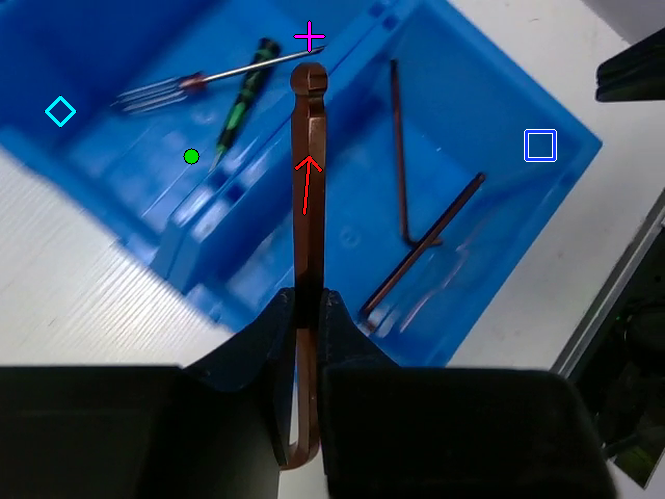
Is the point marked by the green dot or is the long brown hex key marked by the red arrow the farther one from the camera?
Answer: point marked by the green dot
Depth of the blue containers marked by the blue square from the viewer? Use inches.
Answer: 10.6
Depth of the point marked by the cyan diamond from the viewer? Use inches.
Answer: 11.1
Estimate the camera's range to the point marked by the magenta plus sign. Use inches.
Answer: 13.4
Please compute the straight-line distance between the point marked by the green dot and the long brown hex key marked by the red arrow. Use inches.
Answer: 9.3
